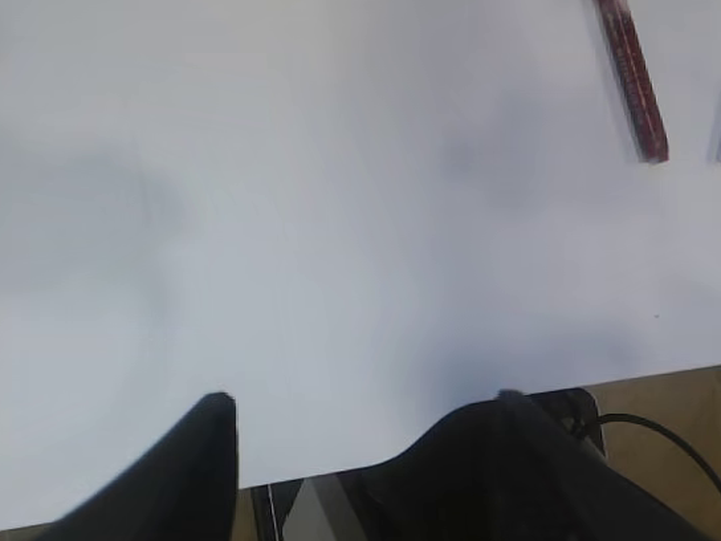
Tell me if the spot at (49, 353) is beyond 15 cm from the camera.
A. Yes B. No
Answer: A
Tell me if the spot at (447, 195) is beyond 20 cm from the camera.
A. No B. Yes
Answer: B
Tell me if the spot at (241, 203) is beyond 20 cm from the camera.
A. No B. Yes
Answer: B
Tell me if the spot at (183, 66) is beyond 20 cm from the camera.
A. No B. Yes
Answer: B
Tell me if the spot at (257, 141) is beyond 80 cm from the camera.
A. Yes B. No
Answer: B
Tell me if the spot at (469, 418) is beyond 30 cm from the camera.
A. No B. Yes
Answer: B
